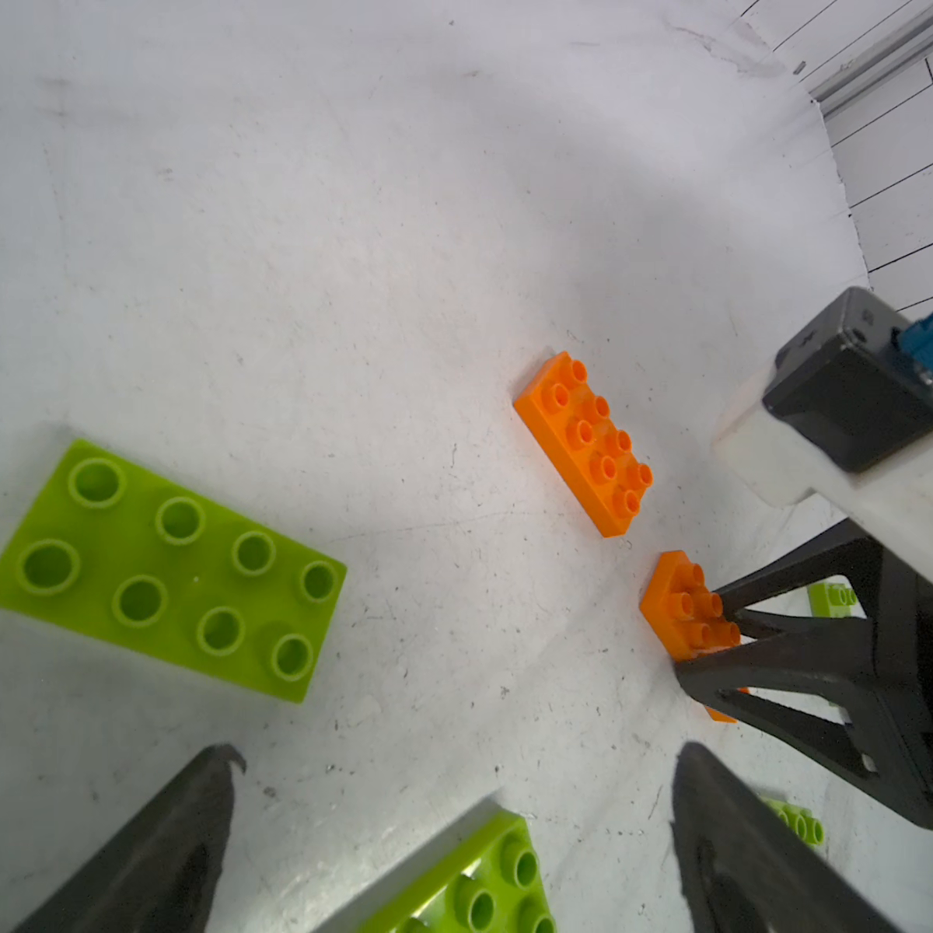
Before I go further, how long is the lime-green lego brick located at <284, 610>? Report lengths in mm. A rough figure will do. 63
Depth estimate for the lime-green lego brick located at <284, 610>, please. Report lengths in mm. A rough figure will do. 117
